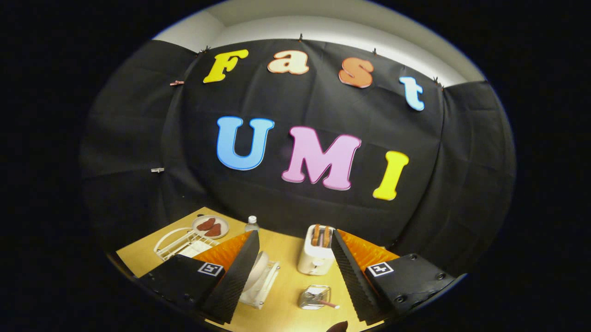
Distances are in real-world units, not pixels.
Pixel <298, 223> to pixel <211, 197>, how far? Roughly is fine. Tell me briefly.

55cm

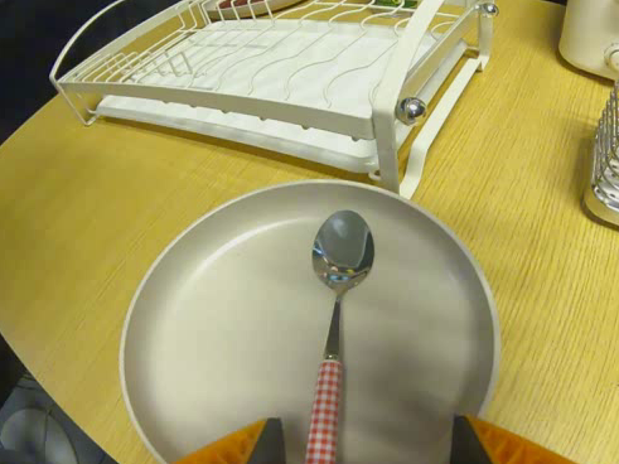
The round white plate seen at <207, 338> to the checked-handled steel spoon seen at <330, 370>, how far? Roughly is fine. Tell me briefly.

8cm

